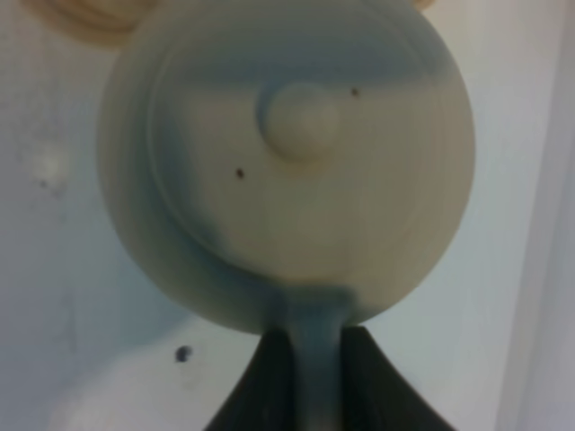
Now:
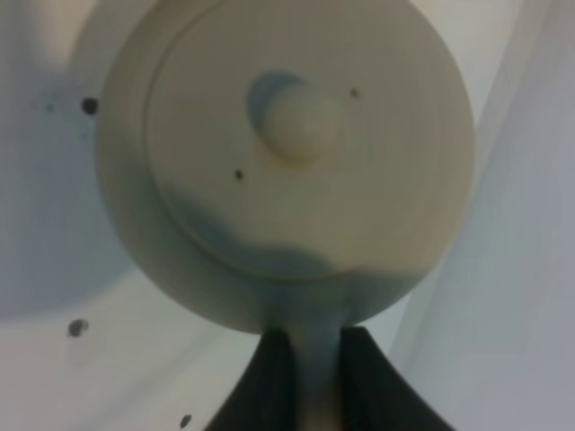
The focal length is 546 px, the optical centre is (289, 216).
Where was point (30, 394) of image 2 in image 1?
[155, 416]
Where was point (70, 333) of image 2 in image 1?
[178, 359]
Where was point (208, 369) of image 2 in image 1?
hidden
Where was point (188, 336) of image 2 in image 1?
hidden
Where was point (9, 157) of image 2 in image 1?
[104, 218]
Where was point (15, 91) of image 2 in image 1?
[99, 164]
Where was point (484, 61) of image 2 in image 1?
[540, 42]
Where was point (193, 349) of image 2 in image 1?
hidden
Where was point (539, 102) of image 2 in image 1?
out of view
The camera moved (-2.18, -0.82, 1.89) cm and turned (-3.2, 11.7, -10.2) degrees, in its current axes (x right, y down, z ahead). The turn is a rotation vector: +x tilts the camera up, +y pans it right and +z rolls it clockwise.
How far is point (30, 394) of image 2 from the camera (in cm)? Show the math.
Match in image 1: (155, 416)
Lens distortion: small
Corrected for the turn = (155, 416) rotated by (3.2, -11.7, 10.2) degrees = (-1, 358)
Disparity in y = 358 - 394 = -36 px
Pixels from centre = 358 - 216 = 142 px
Depth = (focal length * move down - pixels from centre * move ahead) / disparity = (546 * (-0.82) - 142 * 1.89) / (-36) = (-447.72 - 268.38) / (-36) = -716.1 / (-36) = 19.9 cm
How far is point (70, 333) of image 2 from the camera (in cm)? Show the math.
Match in image 1: (178, 359)
Lens distortion: small
Corrected for the turn = (178, 359) rotated by (3.2, -11.7, 10.2) degrees = (35, 302)
Disparity in x = 35 - 70 = -35 px
Pixels from centre = 35 - 289 = -254 px
Depth = (focal length * move right - pixels from centre * move ahead) / disparity = (546 * (-2.18) - (-254) * 1.89) / (-35) = (-1190.28 - (-480.06)) / (-35) = -710.22 / (-35) = 20.3 cm
